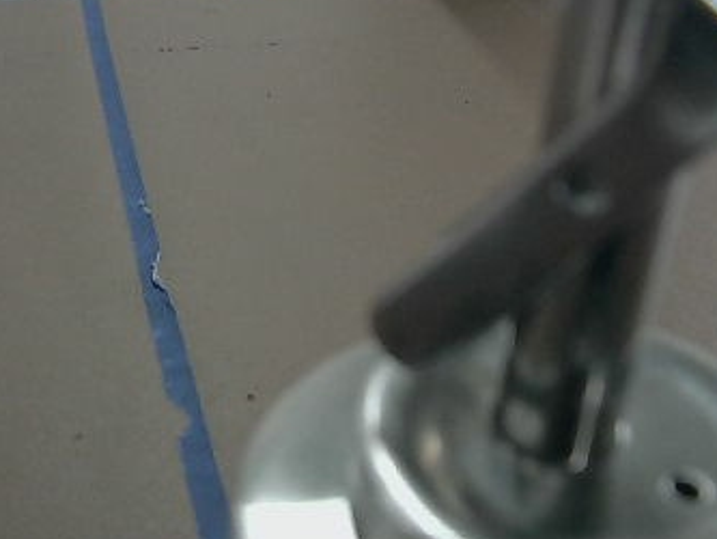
In this image, the depth of pixel (268,98) is roughly forty-nine centimetres.
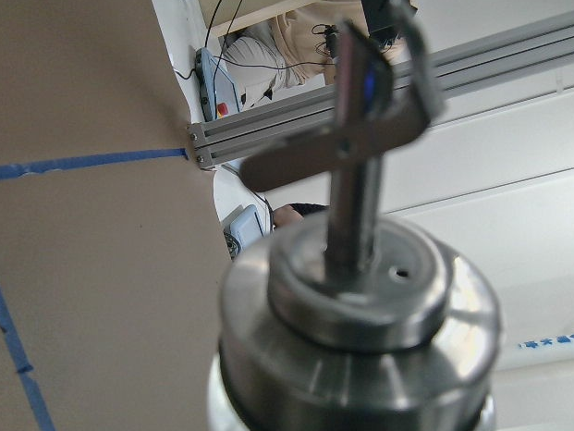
In this image, the depth of pixel (18,174) is roughly thirty-one centimetres.
